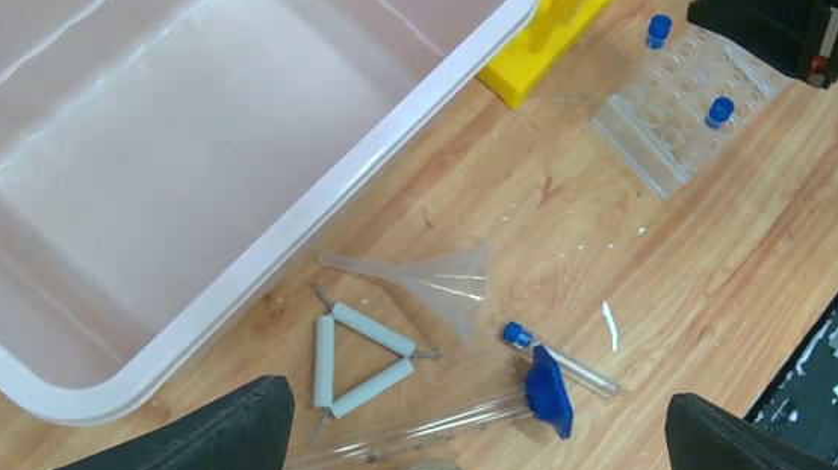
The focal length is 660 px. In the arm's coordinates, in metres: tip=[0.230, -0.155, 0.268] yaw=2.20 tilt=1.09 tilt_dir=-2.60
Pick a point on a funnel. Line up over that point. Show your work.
Funnel: at (442, 280)
Going straight down, the gripper lands at: (408, 431)
Offset right in the image ≈ 0.017 m
Offset up in the image ≈ 0.095 m
Image right, in the arm's axes = (cos(yaw), sin(yaw)) = (cos(2.20), sin(2.20)) = (-0.589, 0.808)
Image up, in the arm's axes = (-sin(yaw), cos(yaw)) = (-0.808, -0.589)
Move = offset right × image right + offset up × image up = 0.017 × (-0.589, 0.808) + 0.095 × (-0.808, -0.589) = (-0.087, -0.042) m
Goal = tip + move = (0.230, -0.155) + (-0.087, -0.042) = (0.143, -0.197) m
Length of the move = √((-0.087)² + (-0.042)²) = 0.097 m
Lined up before the move (within 0.02 m)? 0.097 ≥ 0.02, so no
